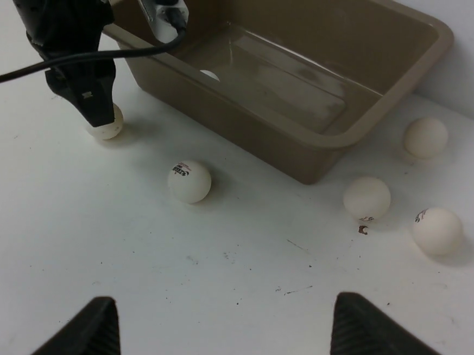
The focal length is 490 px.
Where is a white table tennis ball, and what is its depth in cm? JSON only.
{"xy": [189, 176], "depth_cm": 43.5}
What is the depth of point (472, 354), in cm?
37.6
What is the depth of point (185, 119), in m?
0.532
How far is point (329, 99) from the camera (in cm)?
55.4
